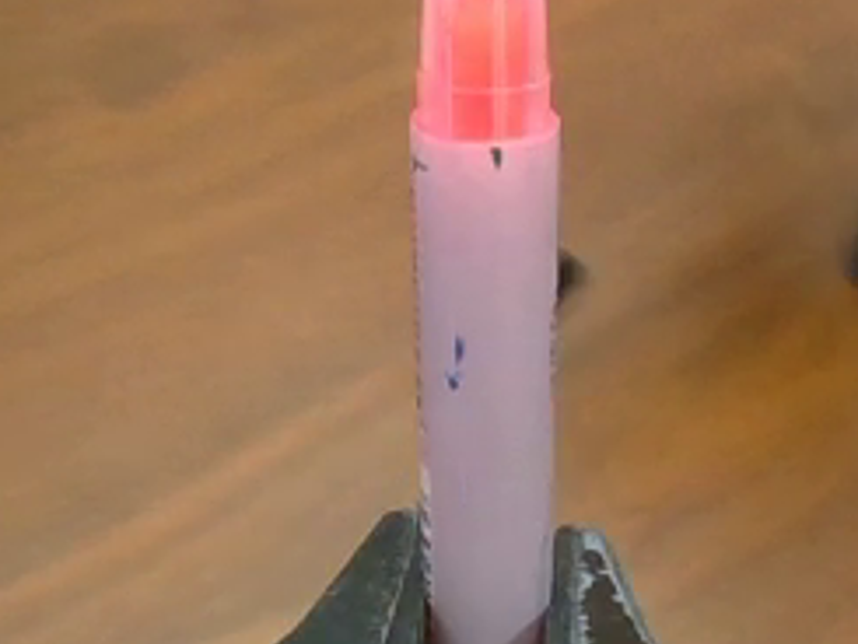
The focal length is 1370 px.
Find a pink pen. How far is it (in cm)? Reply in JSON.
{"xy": [485, 278], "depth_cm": 10.1}
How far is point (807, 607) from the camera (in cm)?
41.0
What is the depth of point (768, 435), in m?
0.434
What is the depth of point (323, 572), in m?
0.381
